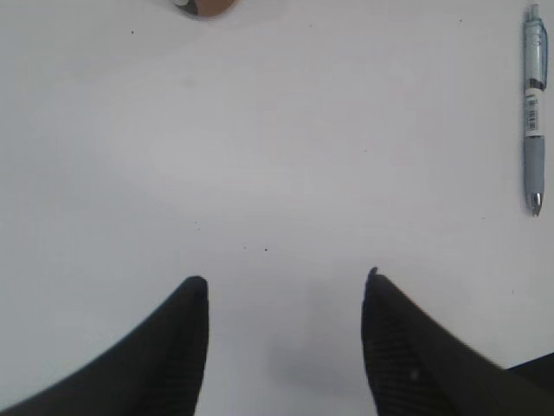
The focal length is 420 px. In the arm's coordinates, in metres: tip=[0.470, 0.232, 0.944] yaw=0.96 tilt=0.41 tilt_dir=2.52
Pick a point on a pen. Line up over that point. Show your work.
Pen: at (535, 32)
Where the gripper would land: (280, 248)
Gap right in the picture ≈ 0.179 m
Gap up in the picture ≈ 0.154 m
Picture right, in the arm's axes = (cos(yaw), sin(yaw)) = (cos(0.96), sin(0.96)) = (0.574, 0.819)
Picture up, in the arm's axes = (-sin(yaw), cos(yaw)) = (-0.819, 0.574)
Move = gap right * picture right + gap up * picture up = 0.179 * (0.574, 0.819) + 0.154 * (-0.819, 0.574) = (-0.023, 0.235) m
New position = tip + move = (0.470, 0.232) + (-0.023, 0.235) = (0.447, 0.467) m
Length of the move = sqrt((-0.023)^2 + 0.235^2) = 0.236 m
Lined up before moving (within 0.02 m)? 0.236 >= 0.02, so no
